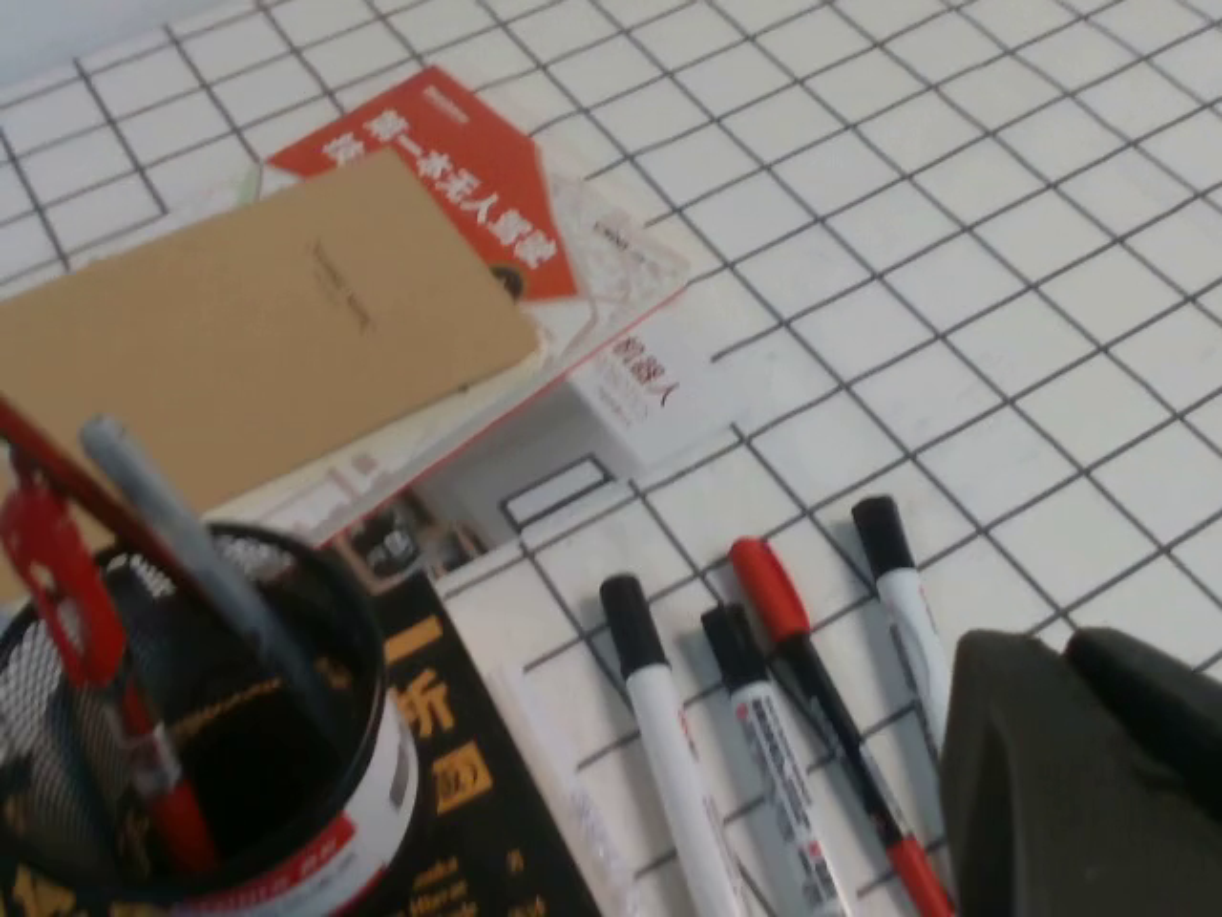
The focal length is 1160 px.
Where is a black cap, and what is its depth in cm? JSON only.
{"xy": [875, 516], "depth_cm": 40.8}
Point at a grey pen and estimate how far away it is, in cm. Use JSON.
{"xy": [107, 444], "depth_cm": 25.3}
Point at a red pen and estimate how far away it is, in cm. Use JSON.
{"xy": [760, 574], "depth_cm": 40.2}
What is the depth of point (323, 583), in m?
0.282
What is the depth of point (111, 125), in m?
0.558
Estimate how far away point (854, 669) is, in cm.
39.2
